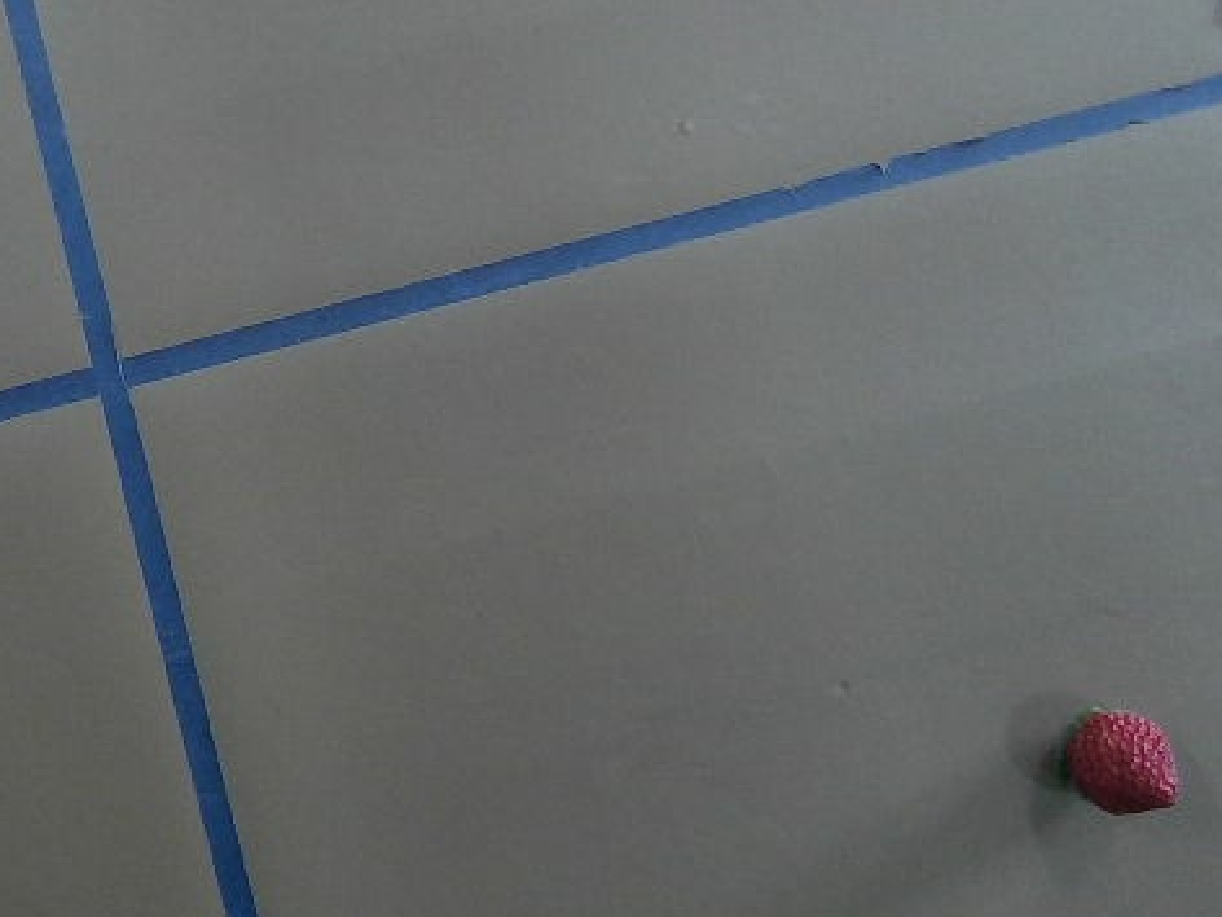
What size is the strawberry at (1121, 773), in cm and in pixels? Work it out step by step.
Real size ≈ 3.0 cm
Edge pixels: (1115, 710), (1126, 811)
Size in the image = √((1126 - 1115)² + (811 - 710)²) = 102 px
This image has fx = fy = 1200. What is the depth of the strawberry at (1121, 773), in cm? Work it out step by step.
Depth = focal length × real size / size in the image = 1200 × 3.0 / 102 = 35.3 cm
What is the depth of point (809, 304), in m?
0.400
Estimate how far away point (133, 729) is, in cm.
38.8
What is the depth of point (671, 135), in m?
0.404
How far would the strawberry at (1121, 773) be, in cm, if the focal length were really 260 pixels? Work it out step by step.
Depth = focal length × real size / size in the image = 260 × 3.0 / 102 = 7.6 cm
